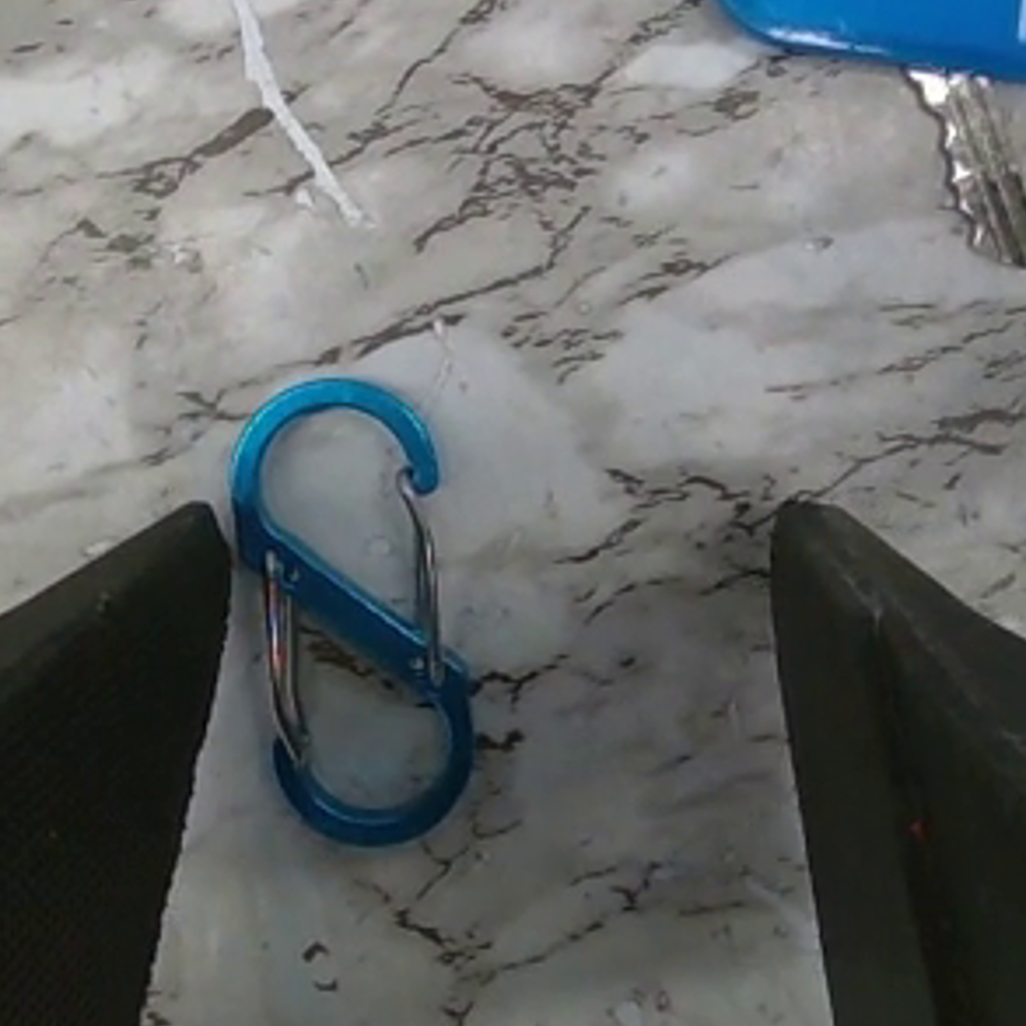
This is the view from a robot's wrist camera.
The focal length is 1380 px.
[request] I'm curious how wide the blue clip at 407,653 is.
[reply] around 0.7 inches
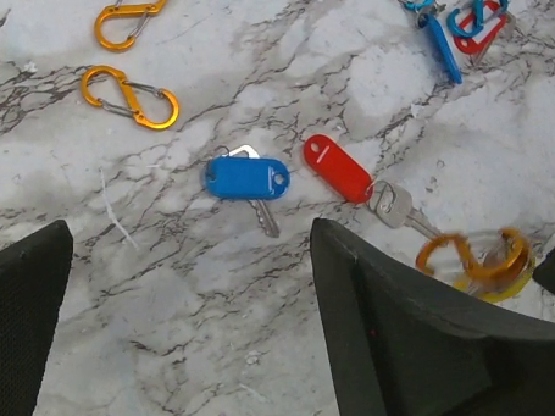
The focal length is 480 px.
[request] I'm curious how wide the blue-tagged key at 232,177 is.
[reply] around 0.8 inches
